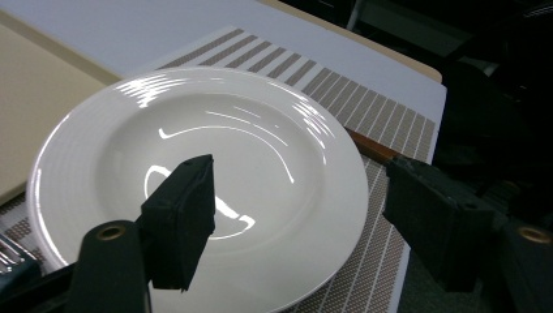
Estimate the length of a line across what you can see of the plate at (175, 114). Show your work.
True span ≈ 20.0 cm
Edge pixels: (28, 189), (367, 189)
Apparent span = 367 - 28 = 339 px
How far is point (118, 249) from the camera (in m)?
0.057
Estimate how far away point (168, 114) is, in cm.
23.0
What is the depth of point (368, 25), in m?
1.554
